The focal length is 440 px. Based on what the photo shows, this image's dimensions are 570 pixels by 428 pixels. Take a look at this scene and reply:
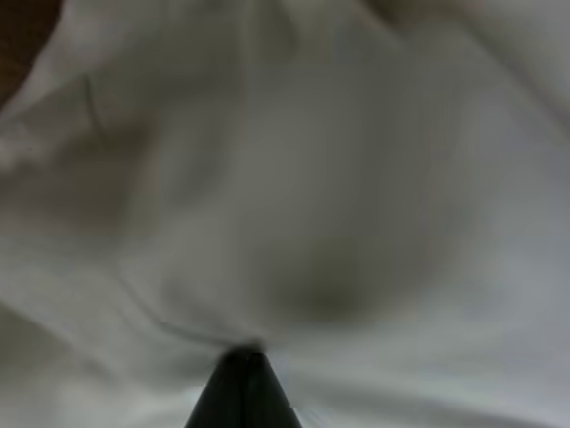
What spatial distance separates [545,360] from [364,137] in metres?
0.079

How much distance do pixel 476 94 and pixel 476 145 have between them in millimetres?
10

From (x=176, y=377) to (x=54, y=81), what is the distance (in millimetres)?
68

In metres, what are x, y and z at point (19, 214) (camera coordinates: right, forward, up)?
(-0.053, 0.082, 0.000)

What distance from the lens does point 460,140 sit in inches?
3.63

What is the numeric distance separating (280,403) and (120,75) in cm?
6.3

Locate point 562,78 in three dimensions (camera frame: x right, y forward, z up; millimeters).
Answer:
(55, 91, 27)

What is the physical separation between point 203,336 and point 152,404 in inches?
0.90

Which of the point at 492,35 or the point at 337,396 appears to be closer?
the point at 492,35

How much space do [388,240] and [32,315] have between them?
0.257 ft

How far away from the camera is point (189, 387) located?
100 millimetres

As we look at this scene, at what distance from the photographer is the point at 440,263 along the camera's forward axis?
0.101 metres

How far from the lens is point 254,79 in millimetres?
81

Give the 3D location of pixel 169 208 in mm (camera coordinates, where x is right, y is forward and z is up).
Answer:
(-23, 86, 1)

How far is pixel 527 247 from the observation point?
10.4 cm

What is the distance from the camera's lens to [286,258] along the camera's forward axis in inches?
3.71

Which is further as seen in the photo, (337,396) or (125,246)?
(337,396)

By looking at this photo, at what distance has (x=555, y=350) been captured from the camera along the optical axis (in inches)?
4.57

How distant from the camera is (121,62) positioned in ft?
0.252

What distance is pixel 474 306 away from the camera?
10.6cm
